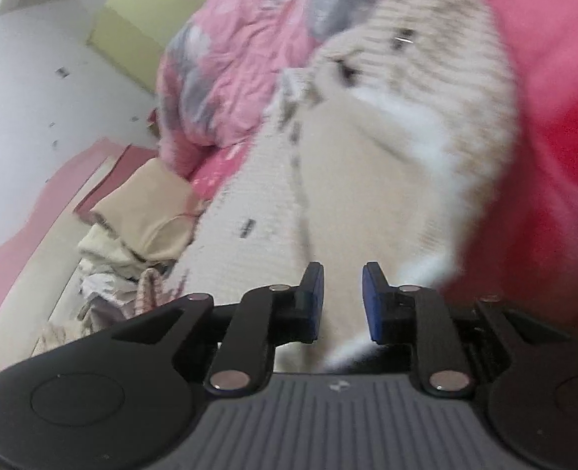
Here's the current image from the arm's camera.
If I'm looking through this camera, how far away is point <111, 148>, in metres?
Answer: 1.951 metres
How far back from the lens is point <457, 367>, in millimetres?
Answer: 61 millimetres
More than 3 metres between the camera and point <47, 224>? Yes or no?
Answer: no
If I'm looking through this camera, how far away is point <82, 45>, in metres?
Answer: 2.302 metres
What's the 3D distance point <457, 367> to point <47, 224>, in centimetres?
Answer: 178.4 centimetres
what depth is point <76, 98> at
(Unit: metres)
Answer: 2.051 metres
